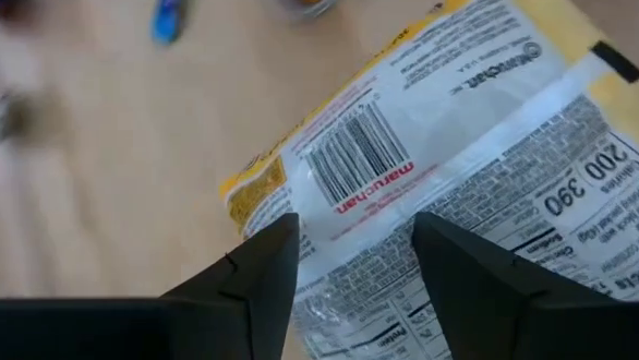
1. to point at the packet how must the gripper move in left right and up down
It needs 0.038 metres right and 0.031 metres up.
